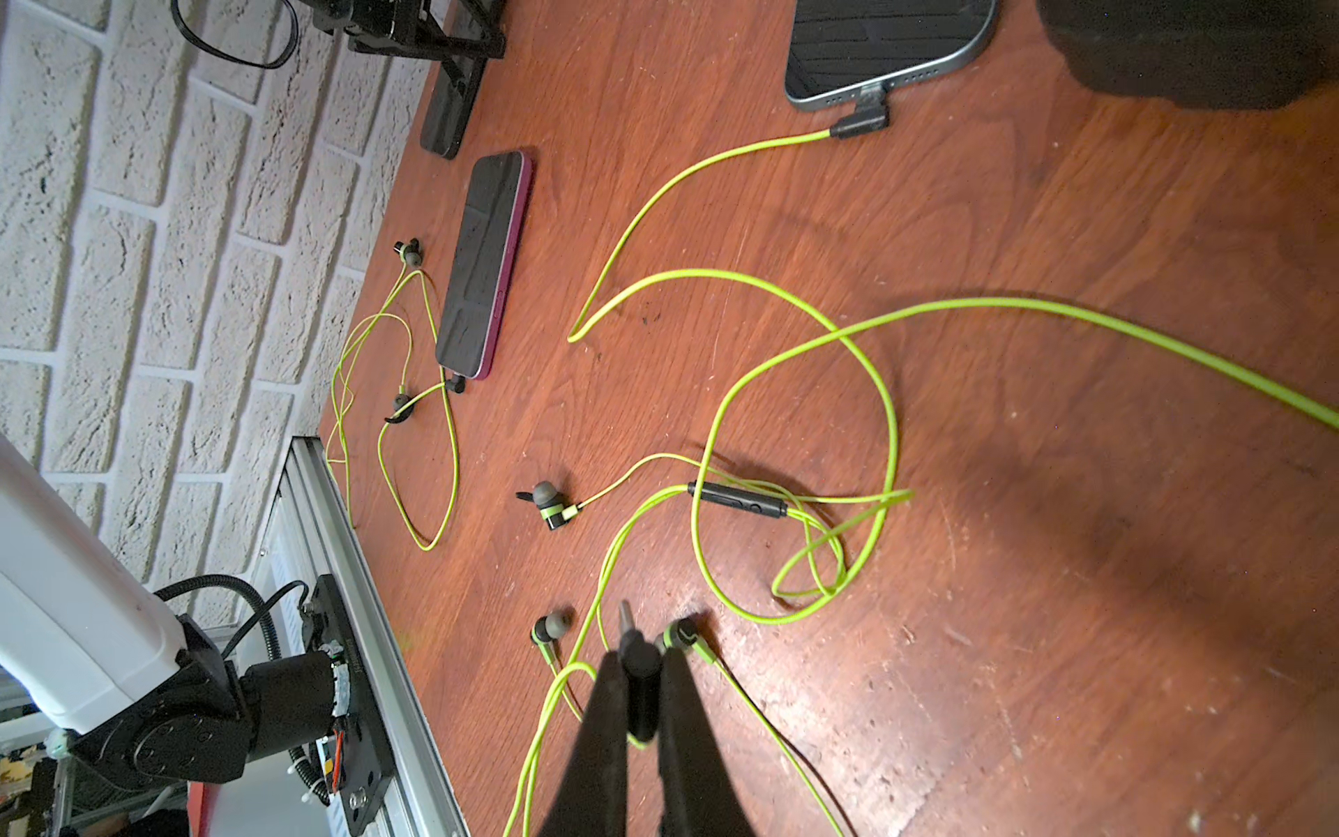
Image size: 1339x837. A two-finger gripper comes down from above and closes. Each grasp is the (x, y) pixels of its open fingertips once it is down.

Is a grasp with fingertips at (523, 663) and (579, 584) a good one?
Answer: Yes

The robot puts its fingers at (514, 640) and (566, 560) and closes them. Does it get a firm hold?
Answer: No

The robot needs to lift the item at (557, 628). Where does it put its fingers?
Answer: [[538, 607], [569, 677]]

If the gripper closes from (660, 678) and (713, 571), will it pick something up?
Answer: No

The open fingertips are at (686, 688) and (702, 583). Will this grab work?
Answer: Yes

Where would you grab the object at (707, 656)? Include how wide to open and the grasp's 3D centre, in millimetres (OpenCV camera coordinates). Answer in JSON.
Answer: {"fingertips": [[686, 681], [704, 590]], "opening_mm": 34, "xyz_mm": [19, 84, 187]}

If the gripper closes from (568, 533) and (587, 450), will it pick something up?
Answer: No

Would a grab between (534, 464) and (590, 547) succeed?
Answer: Yes

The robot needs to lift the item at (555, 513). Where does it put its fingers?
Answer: [[558, 552], [559, 462]]

